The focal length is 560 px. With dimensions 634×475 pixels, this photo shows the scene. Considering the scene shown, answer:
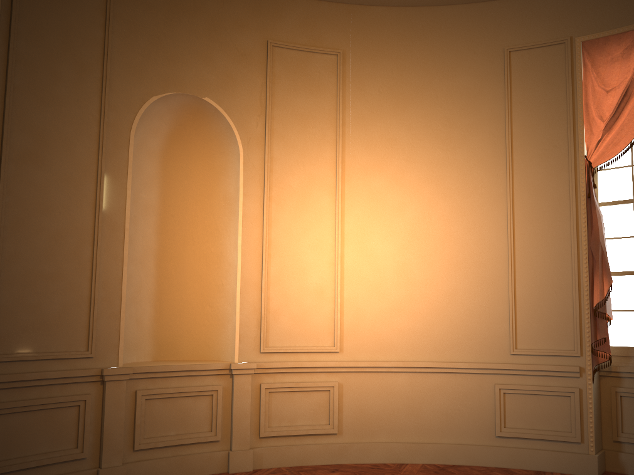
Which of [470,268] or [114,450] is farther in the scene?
[470,268]

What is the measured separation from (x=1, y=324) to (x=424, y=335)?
10.8ft

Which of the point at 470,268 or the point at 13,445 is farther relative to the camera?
the point at 470,268

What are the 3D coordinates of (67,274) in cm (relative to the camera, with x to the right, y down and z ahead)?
(-178, 27, 406)

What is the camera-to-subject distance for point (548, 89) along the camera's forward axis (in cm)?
497

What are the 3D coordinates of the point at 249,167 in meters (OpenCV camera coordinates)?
(-0.59, -0.62, 4.97)

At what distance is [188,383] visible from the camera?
4505 millimetres

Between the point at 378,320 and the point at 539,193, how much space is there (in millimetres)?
1825

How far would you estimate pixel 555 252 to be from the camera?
4749 millimetres

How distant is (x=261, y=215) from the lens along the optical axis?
4950 millimetres

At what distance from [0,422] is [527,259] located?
13.8 ft

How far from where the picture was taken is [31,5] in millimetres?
4063

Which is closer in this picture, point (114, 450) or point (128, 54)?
point (114, 450)

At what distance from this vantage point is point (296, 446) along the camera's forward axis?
186 inches

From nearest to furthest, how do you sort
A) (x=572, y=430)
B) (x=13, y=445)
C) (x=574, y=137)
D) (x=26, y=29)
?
1. (x=13, y=445)
2. (x=26, y=29)
3. (x=572, y=430)
4. (x=574, y=137)

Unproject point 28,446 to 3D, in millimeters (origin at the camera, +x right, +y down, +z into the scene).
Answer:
(-1925, 1399, 3749)

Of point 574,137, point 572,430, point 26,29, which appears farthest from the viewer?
point 574,137

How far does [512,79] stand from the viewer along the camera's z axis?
5.11 metres

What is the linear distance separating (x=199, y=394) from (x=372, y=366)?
59.4 inches

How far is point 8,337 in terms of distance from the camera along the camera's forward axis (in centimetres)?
372

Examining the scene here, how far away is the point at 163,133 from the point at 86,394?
230 centimetres

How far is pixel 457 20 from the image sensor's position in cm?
534

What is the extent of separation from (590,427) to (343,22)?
423cm
